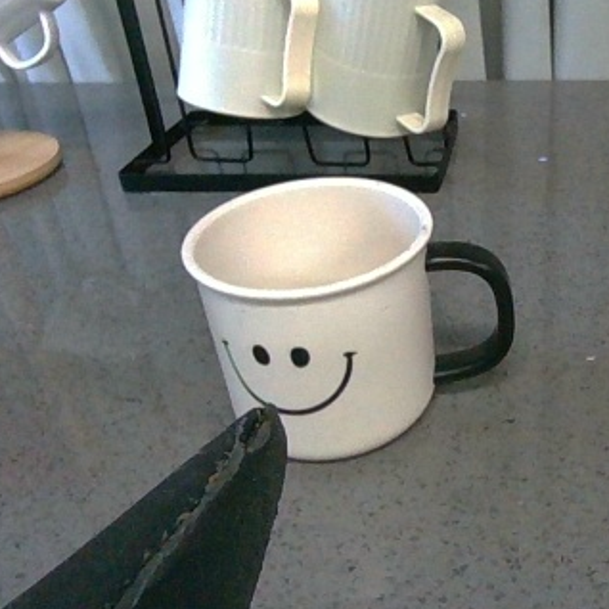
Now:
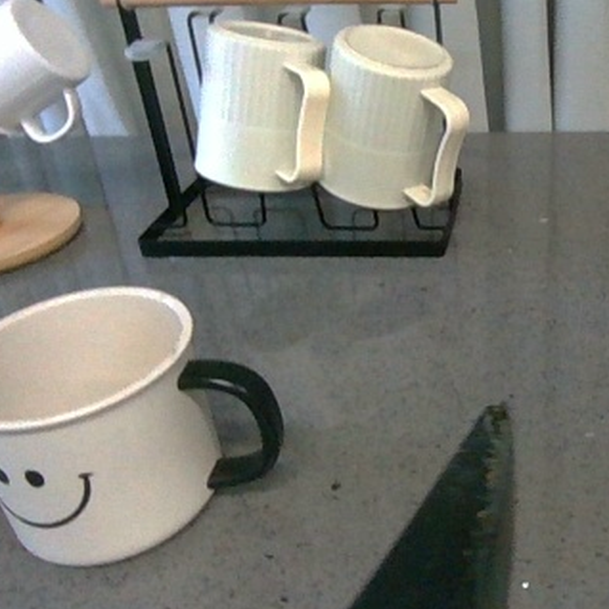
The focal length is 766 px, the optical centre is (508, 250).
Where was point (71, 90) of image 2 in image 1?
[48, 14]
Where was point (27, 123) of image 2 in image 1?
[1, 48]
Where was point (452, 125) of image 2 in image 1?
[447, 44]
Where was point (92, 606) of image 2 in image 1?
[54, 521]
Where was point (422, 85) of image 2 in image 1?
[416, 1]
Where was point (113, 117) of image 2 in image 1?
[99, 65]
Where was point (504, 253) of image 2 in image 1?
[501, 190]
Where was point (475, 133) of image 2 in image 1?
[472, 80]
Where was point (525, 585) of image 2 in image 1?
[521, 502]
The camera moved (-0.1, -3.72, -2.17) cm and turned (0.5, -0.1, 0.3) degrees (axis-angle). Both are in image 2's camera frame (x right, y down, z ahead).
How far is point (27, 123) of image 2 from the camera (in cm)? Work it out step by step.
Same point in image 1: (1, 48)
Lens distortion: too large to triangulate
Depth ≈ 49.2 cm
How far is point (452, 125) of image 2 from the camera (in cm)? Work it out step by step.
Same point in image 1: (447, 44)
Lens distortion: small
With the camera's turn undone = (447, 44) rotated by (-0.5, 0.1, -0.3) degrees = (447, 51)
Parallax in y = 51 − 125 = -74 px
Pixels from centre = 51 − 250 = -199 px
Depth = (focal length × move down − pixels from centre × move ahead) / parallax = (766 × (-3.72) − (-199) × (-2.17)) / (-74) = (-2849.52 − 431.83) / (-74) = -3281.35 / (-74) = 44.3 cm
